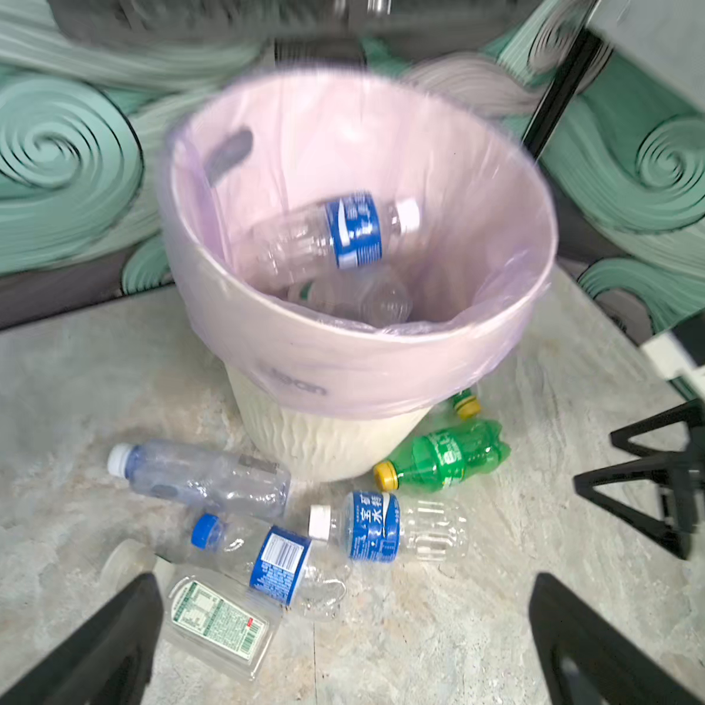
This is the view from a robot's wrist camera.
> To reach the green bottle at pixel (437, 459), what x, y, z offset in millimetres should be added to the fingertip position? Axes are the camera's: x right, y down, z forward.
(102, 48, 338)
